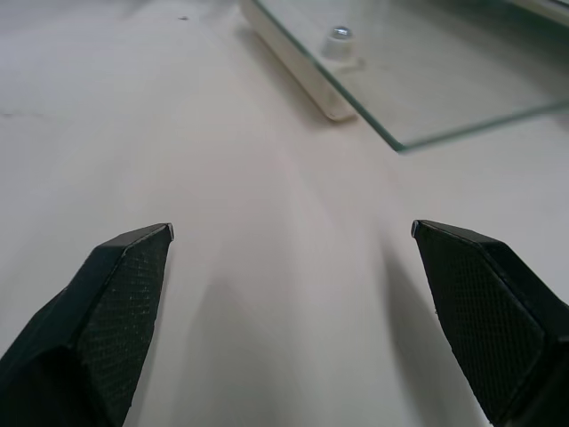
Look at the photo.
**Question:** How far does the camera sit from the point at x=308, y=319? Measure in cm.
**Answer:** Maybe 10.2 centimeters.

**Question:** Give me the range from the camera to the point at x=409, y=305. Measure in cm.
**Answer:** Maybe 10.3 centimeters.

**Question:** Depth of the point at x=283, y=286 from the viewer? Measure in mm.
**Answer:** 109 millimeters or so.

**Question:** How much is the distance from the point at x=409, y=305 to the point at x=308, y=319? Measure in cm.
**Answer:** Looks like 3.0 centimeters.

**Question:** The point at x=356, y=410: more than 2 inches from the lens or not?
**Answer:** yes

